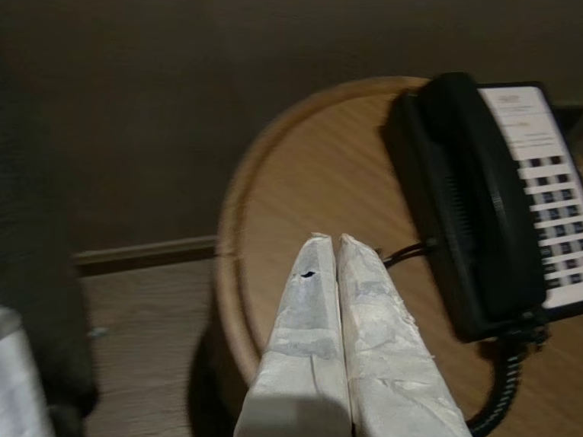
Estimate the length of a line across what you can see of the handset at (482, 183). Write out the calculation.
Real span ≈ 19.9 cm
Endpoints: (447, 73), (524, 312)
Span in the image = √((524 − 447)² + (312 − 73)²) = 251 px
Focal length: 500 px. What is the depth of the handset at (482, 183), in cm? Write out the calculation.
Distance from the camera = focal length × real span ÷ span in the image = 500 × 19.9 ÷ 251 = 39.6 cm
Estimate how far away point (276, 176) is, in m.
0.440
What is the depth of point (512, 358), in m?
0.397
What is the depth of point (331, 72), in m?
0.599
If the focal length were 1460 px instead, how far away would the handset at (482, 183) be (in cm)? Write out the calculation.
Distance from the camera = focal length × real span ÷ span in the image = 1460 × 19.9 ÷ 251 = 115.8 cm
